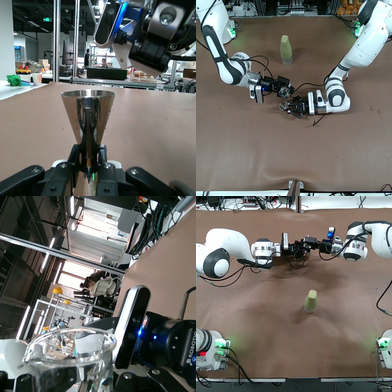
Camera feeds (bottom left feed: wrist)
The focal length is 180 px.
more distant of the cup at (71, 359) / the point at (149, 221):
the point at (149, 221)
more distant of the point at (102, 199) / the point at (71, 348):
the point at (102, 199)
more distant of the point at (142, 223) / the point at (14, 371):
the point at (142, 223)
more distant of the point at (159, 218) / the point at (185, 270):
the point at (159, 218)
range the cup at (71, 359) to the point at (185, 270):
484 millimeters
